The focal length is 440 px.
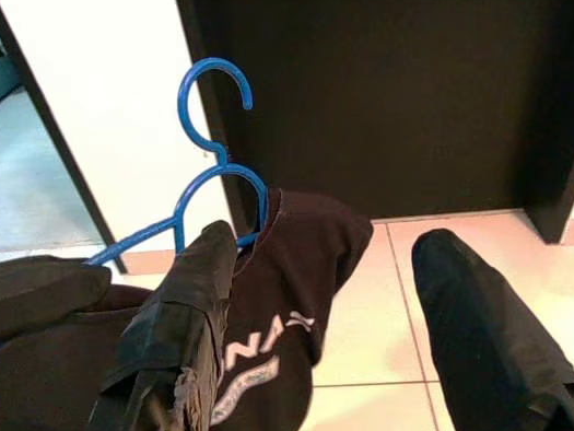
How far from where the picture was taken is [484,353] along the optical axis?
7.2 centimetres

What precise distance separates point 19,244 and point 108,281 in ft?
4.078

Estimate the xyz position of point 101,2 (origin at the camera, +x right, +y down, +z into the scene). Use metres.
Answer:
(-0.323, -0.370, 0.737)

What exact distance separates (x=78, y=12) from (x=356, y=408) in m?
0.870

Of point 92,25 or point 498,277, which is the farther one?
point 92,25

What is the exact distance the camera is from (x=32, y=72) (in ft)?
2.702

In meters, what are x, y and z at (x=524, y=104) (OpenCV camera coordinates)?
(0.512, -0.240, 0.939)

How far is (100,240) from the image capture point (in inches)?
48.55

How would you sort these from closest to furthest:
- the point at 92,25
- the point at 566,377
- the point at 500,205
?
the point at 566,377
the point at 92,25
the point at 500,205

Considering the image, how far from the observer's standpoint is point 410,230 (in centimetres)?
112.7

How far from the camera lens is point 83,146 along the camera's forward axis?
0.914m

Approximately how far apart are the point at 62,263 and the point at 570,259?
1106mm

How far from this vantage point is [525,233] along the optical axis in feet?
3.557

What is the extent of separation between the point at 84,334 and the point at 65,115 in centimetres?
78.1

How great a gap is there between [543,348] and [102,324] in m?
0.199

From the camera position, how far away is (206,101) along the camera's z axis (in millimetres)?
856

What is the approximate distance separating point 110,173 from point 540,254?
0.996 m

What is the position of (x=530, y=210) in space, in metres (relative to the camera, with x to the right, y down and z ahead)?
(0.601, -0.013, 1.087)

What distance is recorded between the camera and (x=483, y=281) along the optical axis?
0.262 ft

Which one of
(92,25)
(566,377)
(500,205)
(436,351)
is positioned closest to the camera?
(566,377)

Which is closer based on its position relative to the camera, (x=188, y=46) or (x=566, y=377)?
(x=566, y=377)

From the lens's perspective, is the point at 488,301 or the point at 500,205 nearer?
the point at 488,301

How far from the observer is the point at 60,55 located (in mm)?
795
